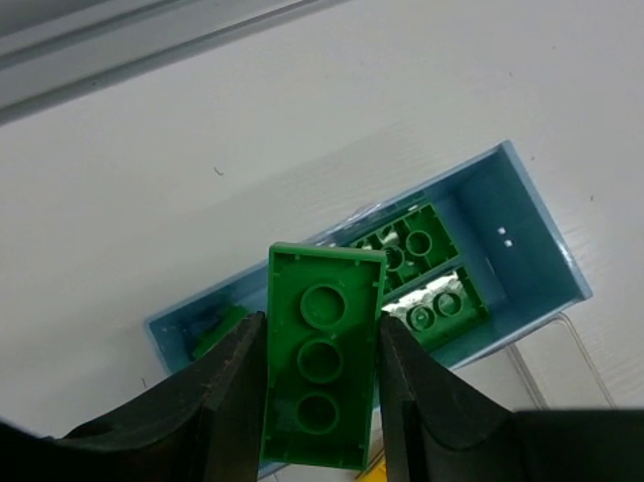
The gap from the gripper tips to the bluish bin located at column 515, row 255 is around 0.14 metres.
